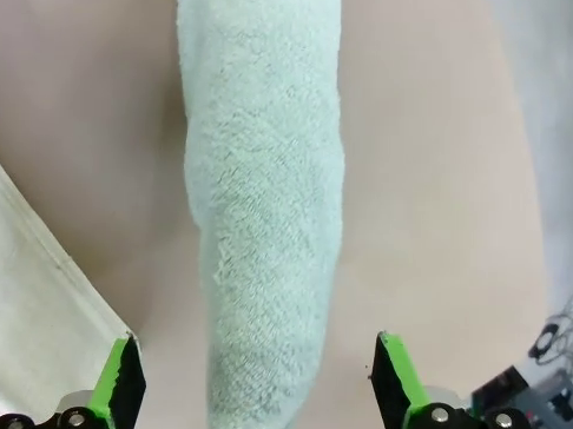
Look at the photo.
What distance is the point at (38, 334) from the camera at?

about 0.196 m

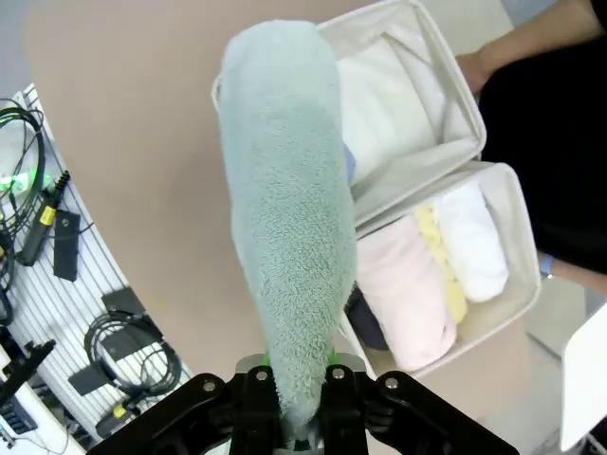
What distance is the point at (358, 282) from the camera at?

about 0.405 m

